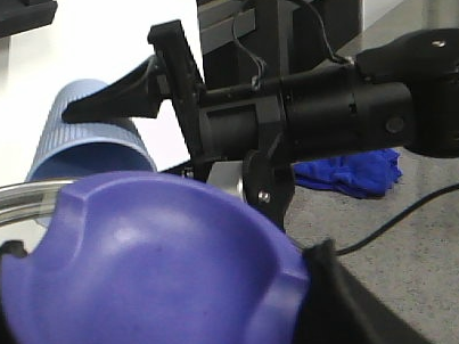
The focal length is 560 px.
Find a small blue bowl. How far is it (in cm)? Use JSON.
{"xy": [155, 301], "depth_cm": 11.8}
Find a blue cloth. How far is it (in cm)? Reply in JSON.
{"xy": [360, 175], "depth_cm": 79.9}
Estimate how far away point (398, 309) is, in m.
0.101
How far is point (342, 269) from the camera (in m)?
0.112
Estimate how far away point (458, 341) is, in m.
0.084
